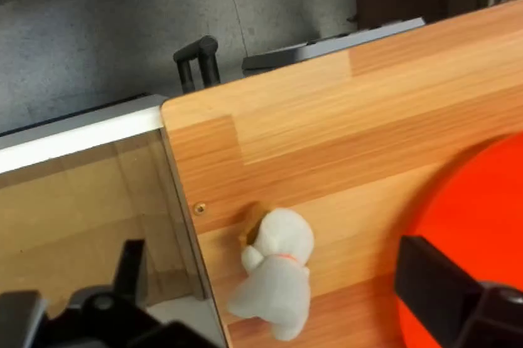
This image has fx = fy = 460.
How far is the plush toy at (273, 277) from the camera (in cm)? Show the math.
Physical size ≈ 5.8 cm
Endpoints: (266, 319), (287, 209)
Size in pixels = √((287 − 266)² + (319 − 209)²) = 112 px
Distance = focal length × physical size / size in pixels = 460 × 5.8 / 112 = 23.8 cm
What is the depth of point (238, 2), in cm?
78.8
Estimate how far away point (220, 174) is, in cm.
25.7
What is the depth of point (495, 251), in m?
0.278
